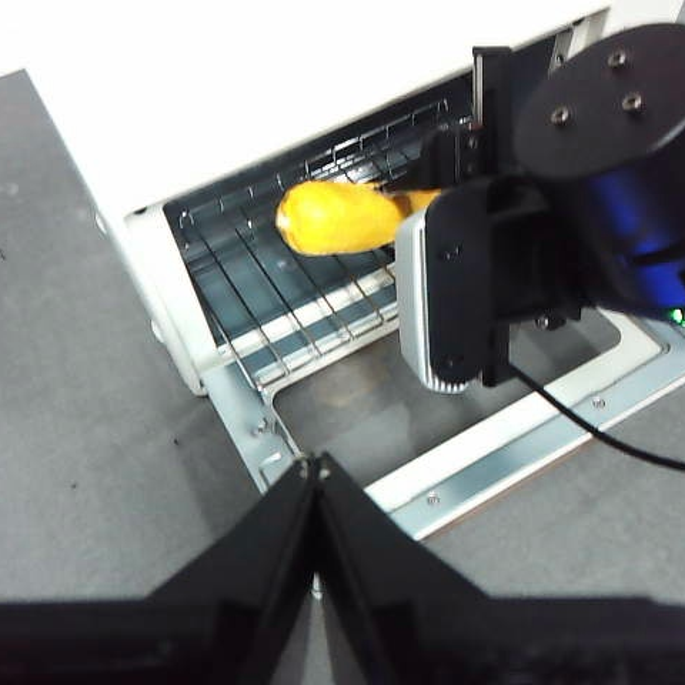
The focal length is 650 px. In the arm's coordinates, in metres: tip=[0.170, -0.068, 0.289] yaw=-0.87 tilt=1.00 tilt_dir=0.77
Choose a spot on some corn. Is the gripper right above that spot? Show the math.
Corn: at (340, 217)
Spot straight below the gripper: below the image
Gap right in the image ≈ 0.002 m
Gap up in the image ≈ 0.185 m
Image right, in the arm's axes = (cos(yaw), sin(yaw)) = (cos(-0.87), sin(-0.87)) = (0.645, -0.764)
Image up, in the arm's axes = (-sin(yaw), cos(yaw)) = (0.764, 0.645)
Move = gap right * image right + gap up * image up = 0.002 * (0.645, -0.764) + 0.185 * (0.764, 0.645) = (0.143, 0.118) m
Goal = tip + move = (0.170, -0.068) + (0.143, 0.118) = (0.313, 0.050) m
Distance to move = sqrt(0.143^2 + 0.118^2) = 0.185 m
Lined up (within 0.02 m)? 0.185 >= 0.02, so no
